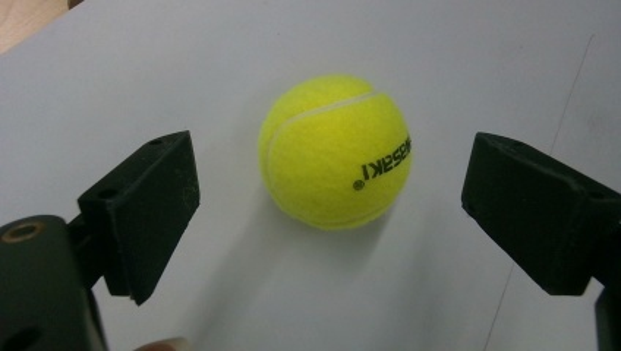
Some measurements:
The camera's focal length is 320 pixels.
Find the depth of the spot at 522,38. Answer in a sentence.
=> The spot at 522,38 appears at a camera distance of 23.8 centimeters.
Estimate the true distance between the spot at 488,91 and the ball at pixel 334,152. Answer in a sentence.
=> The ball at pixel 334,152 lies at a distance from the spot at 488,91 of about 15.9 centimeters.
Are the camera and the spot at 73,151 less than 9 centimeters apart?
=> No.
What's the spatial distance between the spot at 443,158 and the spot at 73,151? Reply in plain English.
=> Straight-line distance, the spot at 443,158 to the spot at 73,151: 20.0 centimeters.
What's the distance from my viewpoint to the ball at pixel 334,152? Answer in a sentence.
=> From the look of it, the ball at pixel 334,152 is 11.1 centimeters from the camera.
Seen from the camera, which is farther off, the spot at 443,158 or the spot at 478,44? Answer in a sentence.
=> Of the spot at 443,158 and the spot at 478,44, the one farther from the camera is the spot at 478,44.
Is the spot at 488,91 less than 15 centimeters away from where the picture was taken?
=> No.
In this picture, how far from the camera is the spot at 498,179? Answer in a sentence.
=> The z-distance from the camera to the spot at 498,179 is 8.4 centimeters.
